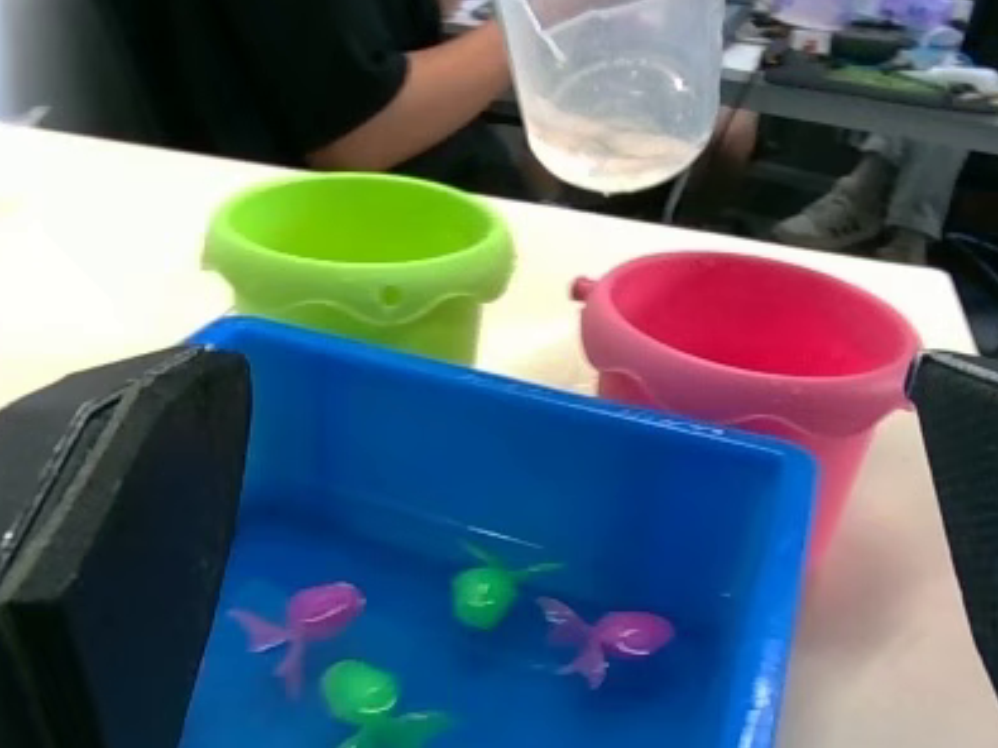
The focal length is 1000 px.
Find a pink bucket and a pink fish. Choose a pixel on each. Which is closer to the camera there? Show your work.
Pink bucket: at (733, 339), depth ~ 40.3 cm
Pink fish: at (322, 610), depth ~ 29.4 cm
Depths: 29.4 < 40.3
Answer: pink fish
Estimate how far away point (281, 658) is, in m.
0.28
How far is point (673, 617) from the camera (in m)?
0.31
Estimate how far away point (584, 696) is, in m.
0.29
